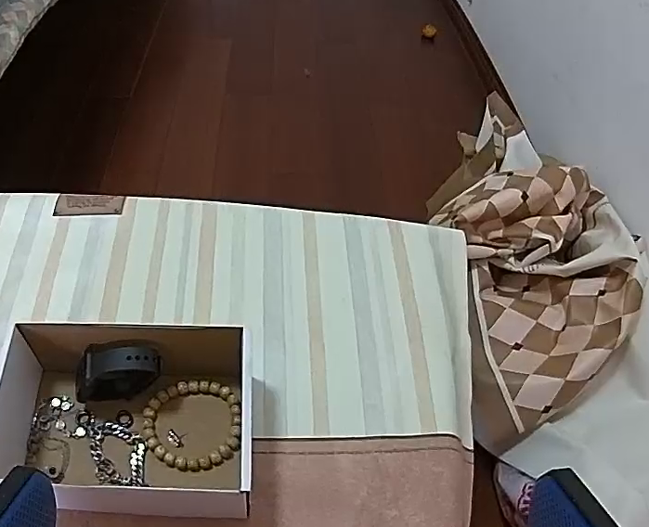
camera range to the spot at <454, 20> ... 71.8 inches.
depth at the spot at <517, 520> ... 28.1 inches.
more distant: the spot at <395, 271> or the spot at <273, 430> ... The spot at <395, 271>.
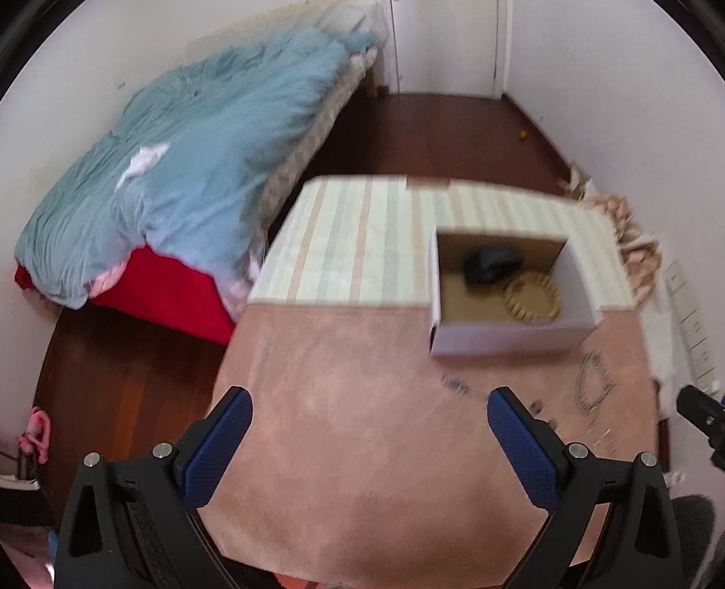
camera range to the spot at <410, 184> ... 18.7 inches.
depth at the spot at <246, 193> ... 16.3 inches.
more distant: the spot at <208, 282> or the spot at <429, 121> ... The spot at <429, 121>.
